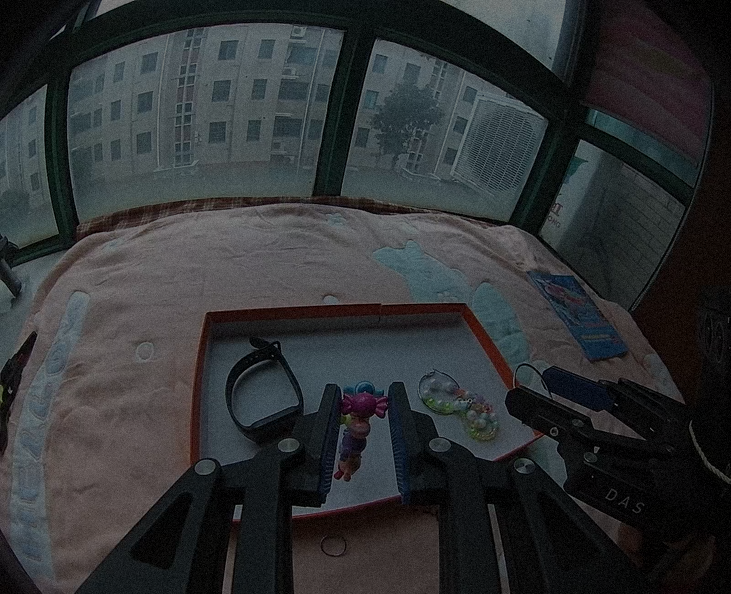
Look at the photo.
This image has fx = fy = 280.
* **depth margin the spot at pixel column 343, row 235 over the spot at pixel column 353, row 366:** 188 mm
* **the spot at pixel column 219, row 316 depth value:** 247 mm
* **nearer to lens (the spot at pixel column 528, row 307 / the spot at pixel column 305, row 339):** the spot at pixel column 305, row 339
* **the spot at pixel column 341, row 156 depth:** 483 mm
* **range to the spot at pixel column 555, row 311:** 439 mm
